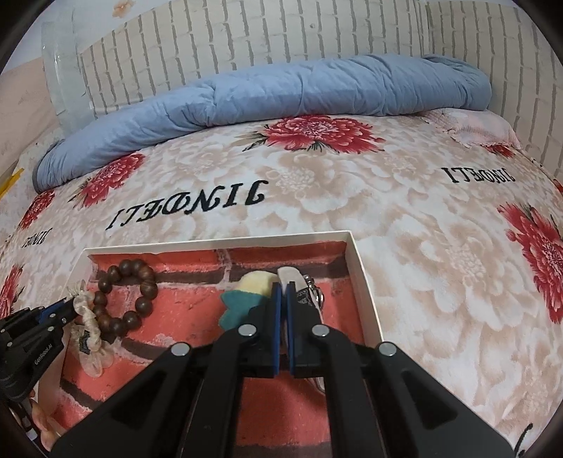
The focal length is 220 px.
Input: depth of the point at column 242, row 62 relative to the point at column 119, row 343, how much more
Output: 59.4 cm
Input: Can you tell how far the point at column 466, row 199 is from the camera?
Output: 24.2 cm
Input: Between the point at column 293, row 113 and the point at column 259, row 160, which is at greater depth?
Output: the point at column 293, row 113
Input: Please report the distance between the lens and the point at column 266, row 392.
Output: 12.3 cm
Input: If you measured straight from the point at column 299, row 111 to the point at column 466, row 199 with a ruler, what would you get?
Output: 45.6 cm
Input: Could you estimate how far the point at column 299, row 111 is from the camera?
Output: 52.3 cm
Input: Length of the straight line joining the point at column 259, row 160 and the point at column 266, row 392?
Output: 33.0 cm
